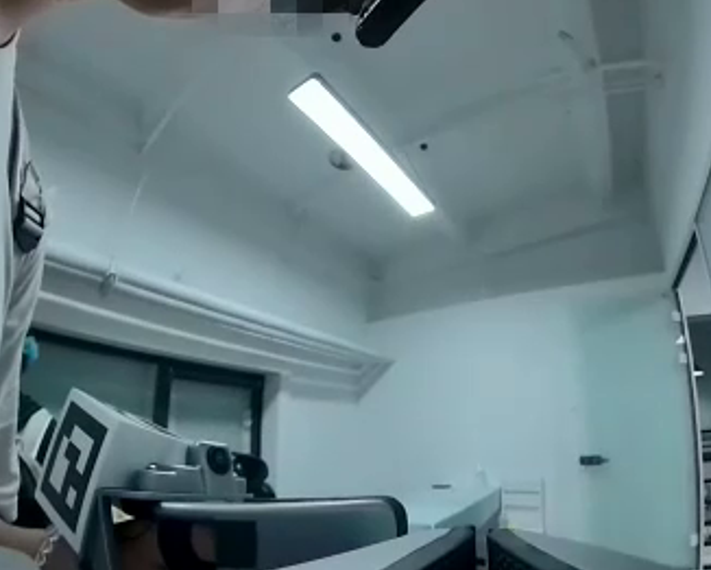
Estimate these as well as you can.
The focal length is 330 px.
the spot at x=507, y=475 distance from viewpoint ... 224 centimetres
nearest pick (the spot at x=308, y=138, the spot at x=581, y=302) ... the spot at x=581, y=302
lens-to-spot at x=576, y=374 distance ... 216 centimetres
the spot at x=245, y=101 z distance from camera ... 258 centimetres
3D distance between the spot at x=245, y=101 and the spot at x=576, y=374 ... 337 centimetres
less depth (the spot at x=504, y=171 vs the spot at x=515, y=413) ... the spot at x=515, y=413
